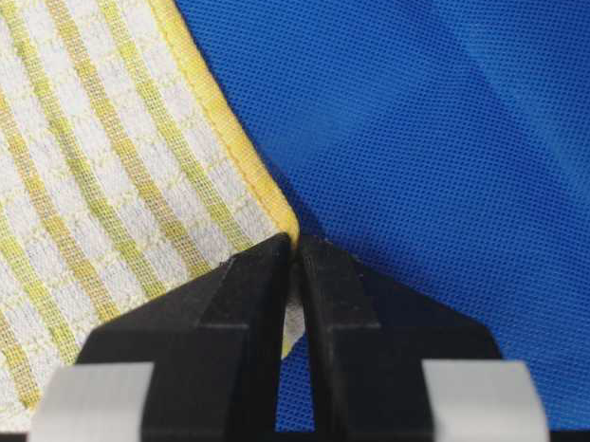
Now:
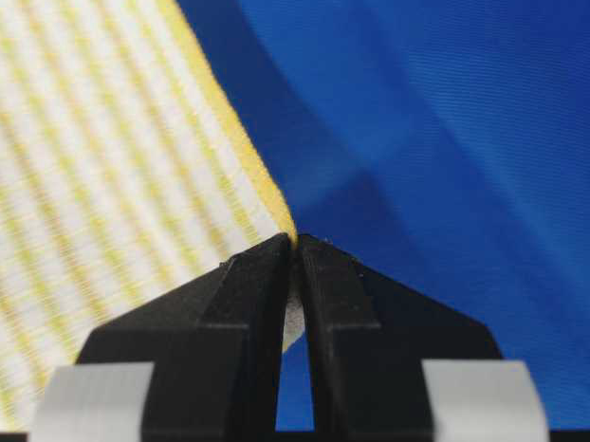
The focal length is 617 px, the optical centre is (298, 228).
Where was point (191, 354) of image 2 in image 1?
on the gripper
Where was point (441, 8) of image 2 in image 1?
out of view
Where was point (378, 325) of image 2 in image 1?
on the gripper
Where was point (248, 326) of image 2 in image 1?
on the gripper
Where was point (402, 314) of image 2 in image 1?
on the gripper
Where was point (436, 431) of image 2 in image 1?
on the gripper
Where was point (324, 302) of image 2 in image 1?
on the gripper
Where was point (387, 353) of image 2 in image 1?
on the gripper
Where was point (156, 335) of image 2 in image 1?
on the gripper
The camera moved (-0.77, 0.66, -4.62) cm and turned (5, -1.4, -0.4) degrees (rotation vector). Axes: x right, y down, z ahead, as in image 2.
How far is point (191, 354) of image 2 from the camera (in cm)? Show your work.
Same point in image 1: it moves with the camera, so can't triangulate
Depth: about 8.1 cm
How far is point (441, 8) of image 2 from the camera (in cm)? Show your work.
Same point in image 1: out of view, so can't triangulate
Depth: about 24.3 cm
